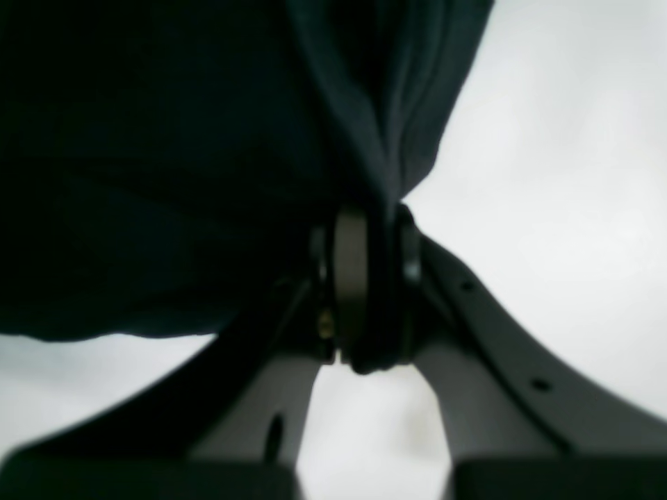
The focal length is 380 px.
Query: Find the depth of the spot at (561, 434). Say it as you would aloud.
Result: four centimetres
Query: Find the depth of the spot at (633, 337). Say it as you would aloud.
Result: twelve centimetres
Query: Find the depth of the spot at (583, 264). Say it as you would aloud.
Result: twelve centimetres
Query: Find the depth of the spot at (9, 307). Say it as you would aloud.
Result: fifteen centimetres
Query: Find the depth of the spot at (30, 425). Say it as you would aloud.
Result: twenty centimetres
